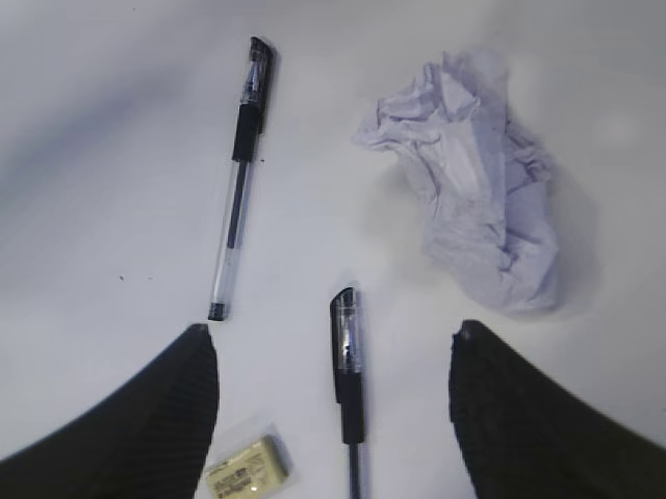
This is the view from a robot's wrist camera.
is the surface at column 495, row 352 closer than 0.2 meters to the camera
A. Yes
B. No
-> A.
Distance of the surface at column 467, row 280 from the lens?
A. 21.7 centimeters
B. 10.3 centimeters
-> A.
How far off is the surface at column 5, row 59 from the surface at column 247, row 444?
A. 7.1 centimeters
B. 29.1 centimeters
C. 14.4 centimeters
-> B.
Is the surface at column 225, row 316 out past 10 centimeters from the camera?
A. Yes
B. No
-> A.
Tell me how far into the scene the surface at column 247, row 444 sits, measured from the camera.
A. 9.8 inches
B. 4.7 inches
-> A.
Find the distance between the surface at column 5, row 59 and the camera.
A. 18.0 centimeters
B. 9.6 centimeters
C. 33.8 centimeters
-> C.
